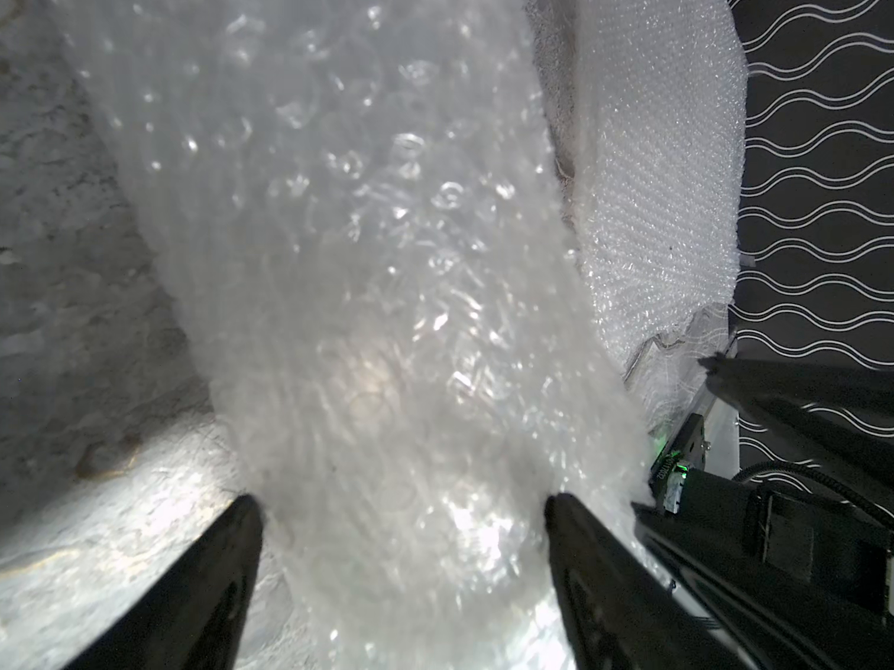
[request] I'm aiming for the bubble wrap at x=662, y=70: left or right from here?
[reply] Right
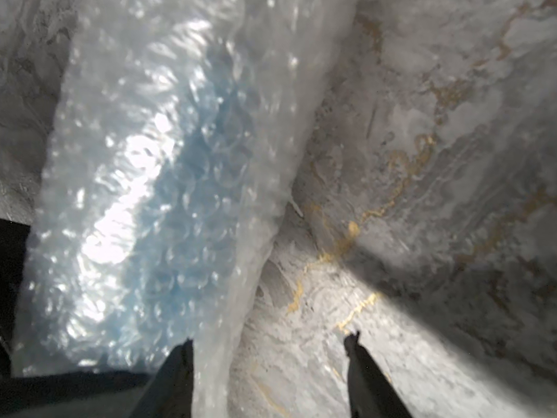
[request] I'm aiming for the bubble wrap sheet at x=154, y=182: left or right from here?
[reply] Left
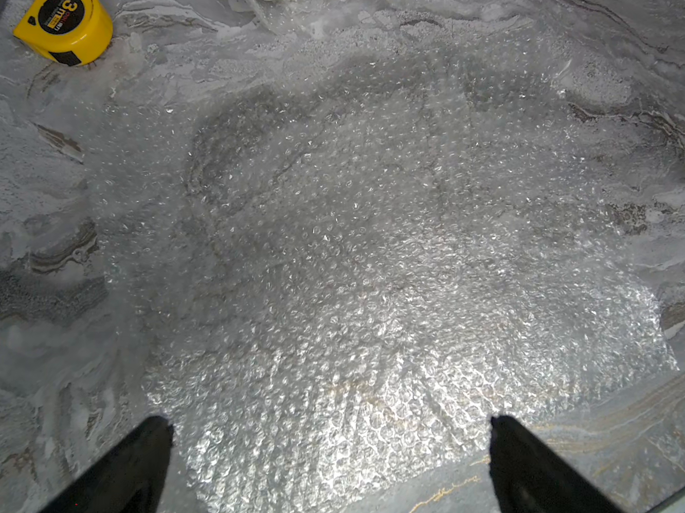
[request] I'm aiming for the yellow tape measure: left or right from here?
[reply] Left
